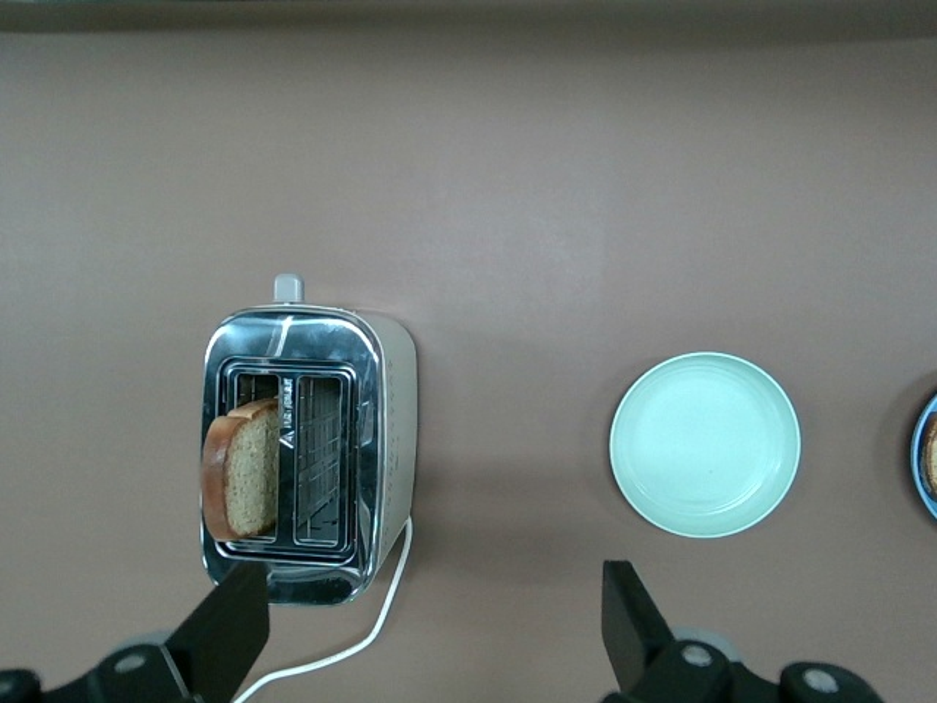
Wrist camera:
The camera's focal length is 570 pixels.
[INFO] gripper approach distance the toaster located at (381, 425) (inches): 11.7
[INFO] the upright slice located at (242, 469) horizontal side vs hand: left
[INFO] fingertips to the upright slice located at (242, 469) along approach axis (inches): 10.7
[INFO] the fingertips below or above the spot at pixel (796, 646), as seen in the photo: above
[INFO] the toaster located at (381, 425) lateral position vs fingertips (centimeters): 6.5 left
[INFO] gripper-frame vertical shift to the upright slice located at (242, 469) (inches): 1.9 down
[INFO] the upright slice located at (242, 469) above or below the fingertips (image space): above
